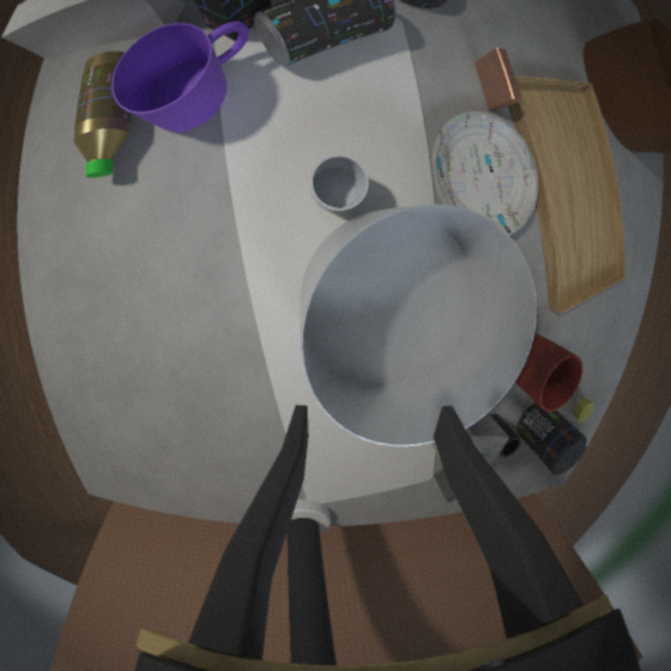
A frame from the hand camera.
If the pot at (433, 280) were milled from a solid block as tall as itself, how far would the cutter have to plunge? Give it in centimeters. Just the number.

11

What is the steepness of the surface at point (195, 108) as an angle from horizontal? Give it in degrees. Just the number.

88

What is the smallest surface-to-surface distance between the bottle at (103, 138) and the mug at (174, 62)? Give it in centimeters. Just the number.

1

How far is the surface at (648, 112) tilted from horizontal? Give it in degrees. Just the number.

90

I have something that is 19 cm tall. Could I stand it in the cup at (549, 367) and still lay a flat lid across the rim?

Nope

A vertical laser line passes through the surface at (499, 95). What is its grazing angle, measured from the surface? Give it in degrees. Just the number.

0

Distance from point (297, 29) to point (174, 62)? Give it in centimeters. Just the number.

14

